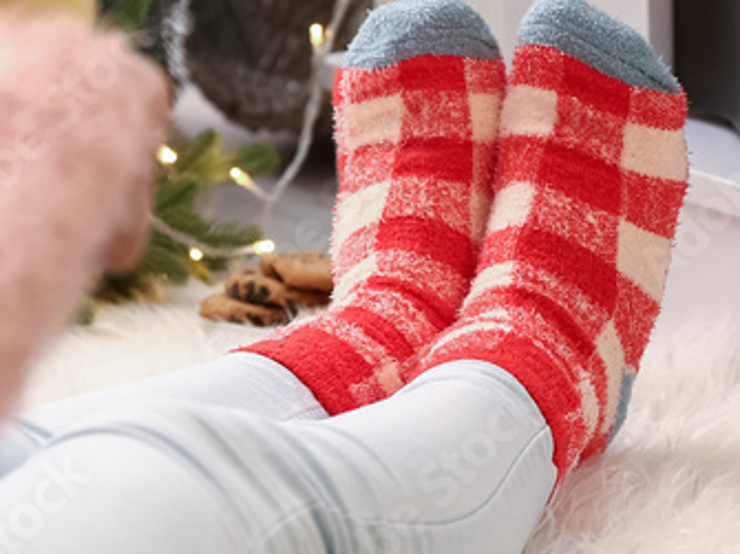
Quick check: the red and white striped sock at (577, 221) wider than 0.2 m? (yes/no)
=> no
